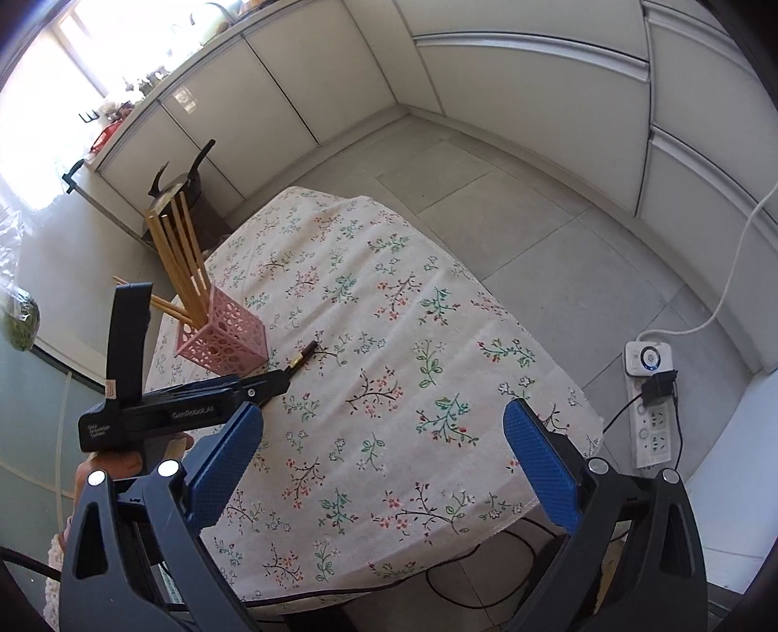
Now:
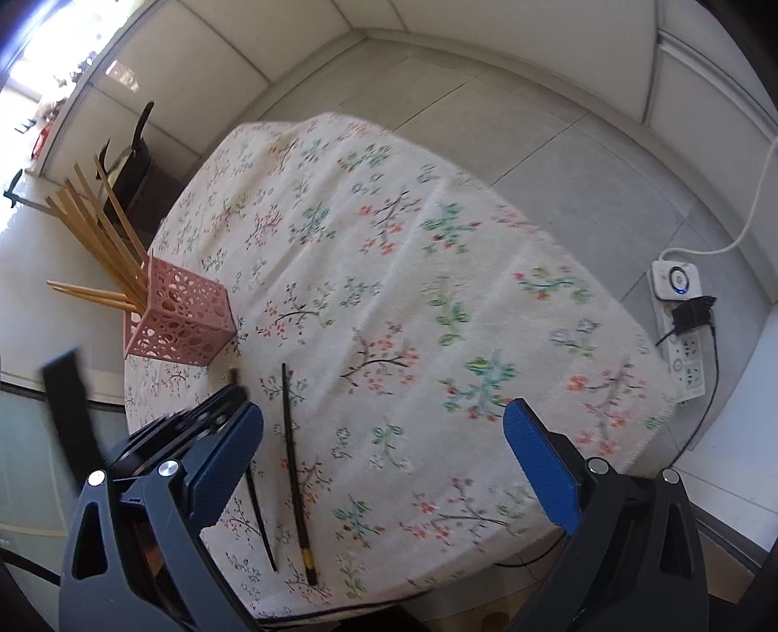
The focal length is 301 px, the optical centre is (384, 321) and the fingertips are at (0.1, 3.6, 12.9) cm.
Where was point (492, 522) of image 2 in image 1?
[440, 519]
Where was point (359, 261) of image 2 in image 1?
[372, 322]
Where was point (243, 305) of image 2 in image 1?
[278, 339]
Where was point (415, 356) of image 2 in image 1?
[401, 392]
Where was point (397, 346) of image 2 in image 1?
[389, 384]
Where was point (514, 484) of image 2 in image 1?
[461, 491]
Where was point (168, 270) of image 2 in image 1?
[224, 299]
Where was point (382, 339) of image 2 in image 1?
[380, 378]
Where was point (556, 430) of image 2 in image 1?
[496, 453]
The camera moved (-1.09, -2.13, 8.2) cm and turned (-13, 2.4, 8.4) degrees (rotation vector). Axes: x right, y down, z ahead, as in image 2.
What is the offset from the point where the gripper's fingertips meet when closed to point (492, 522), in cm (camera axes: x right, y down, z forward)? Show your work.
Match in image 1: (440, 519)
Lens distortion: too large to triangulate
Depth by eye ≈ 14.2 cm
Right of the camera ≈ 6.5 cm
Down from the camera ≈ 12.1 cm
Offset = (right, down, depth) − fingertips = (6.5, 12.1, 14.2) − (0.1, 3.6, 12.9) = (6.4, 8.5, 1.3) cm
Between the fingers? no
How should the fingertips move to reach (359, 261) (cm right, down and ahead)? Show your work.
Match in image 1: (372, 322)
Lens distortion: small
With the camera's turn undone = (372, 322) rotated by (13, -2.4, -8.4) degrees = (354, 255)
Shift in y = 255 − 261 = -6 px, too small to triangulate
Depth by eye ≈ 22.5 cm
Right of the camera = (x − centre x) × depth ÷ focal length = (359 − 384) × 22.5 ÷ 301 = -1.9 cm
Down from the camera = (y − centre y) × depth ÷ focal length = (261 − 321) × 22.5 ÷ 301 = -4.5 cm
Offset = (right, down, depth) − fingertips = (-1.9, -4.5, 22.5) − (0.1, 3.6, 12.9) = (-2.0, -8.1, 9.6) cm
Between the fingers? no
